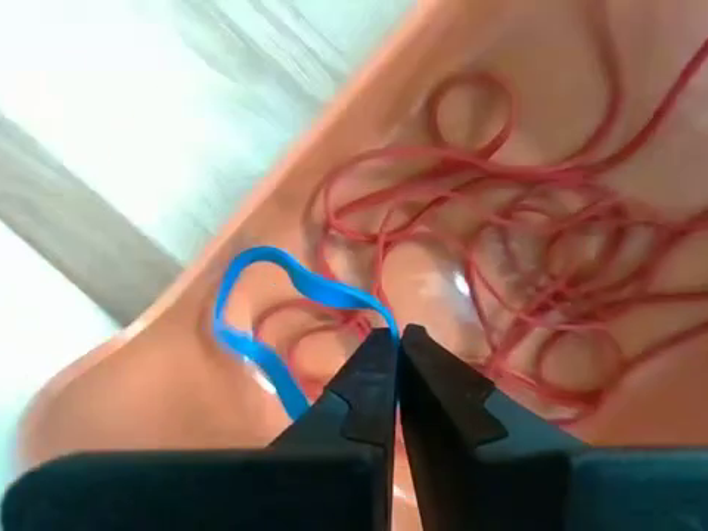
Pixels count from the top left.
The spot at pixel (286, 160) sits 150 mm from the camera.
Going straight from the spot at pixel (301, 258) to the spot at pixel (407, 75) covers 64 mm.
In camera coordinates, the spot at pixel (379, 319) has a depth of 161 mm.
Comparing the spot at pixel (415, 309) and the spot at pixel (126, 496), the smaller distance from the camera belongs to the spot at pixel (126, 496).
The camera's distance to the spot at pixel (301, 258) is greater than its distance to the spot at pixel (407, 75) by 25 mm.
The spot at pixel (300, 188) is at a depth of 148 mm.
